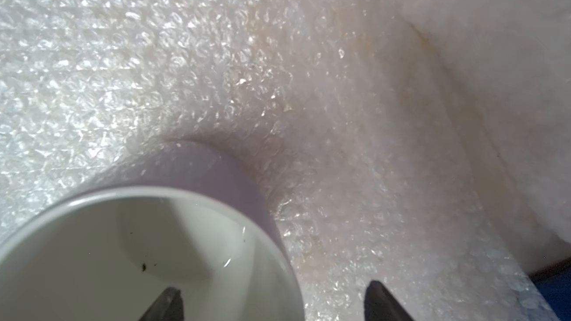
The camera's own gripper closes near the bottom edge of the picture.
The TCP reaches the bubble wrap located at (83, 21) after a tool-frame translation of 9.3 centimeters left, 7.0 centimeters up and 8.6 centimeters forward.
